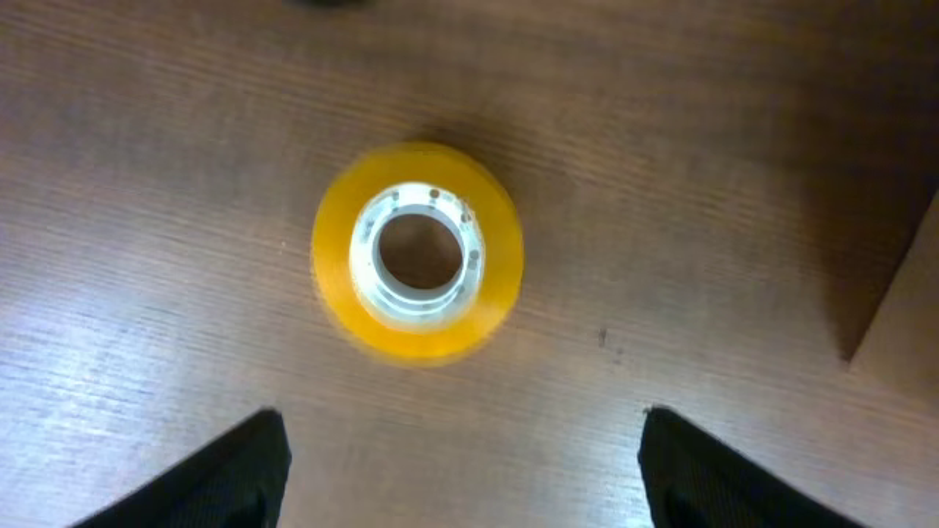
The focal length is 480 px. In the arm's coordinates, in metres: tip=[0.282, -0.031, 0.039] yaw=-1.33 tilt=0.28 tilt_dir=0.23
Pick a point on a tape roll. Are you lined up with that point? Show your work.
Tape roll: at (415, 324)
Spot straight below the gripper: (467, 344)
Gap right in the image ~ -0.013 m
Gap up in the image ~ 0.013 m
Image right, in the arm's axes = (cos(yaw), sin(yaw)) = (cos(-1.33), sin(-1.33)) = (0.238, -0.971)
Image up, in the arm's axes = (-sin(yaw), cos(yaw)) = (0.971, 0.238)
Move = gap right * image right + gap up * image up = -0.013 * (0.238, -0.971) + 0.013 * (0.971, 0.238) = (0.010, 0.016) m
Goal = tip + move = (0.282, -0.031) + (0.010, 0.016) = (0.292, -0.015) m
Distance to move = sqrt(0.010**2 + 0.016**2) = 0.019 m
Lined up (within 0.02 m)? 0.019 < 0.02, so yes
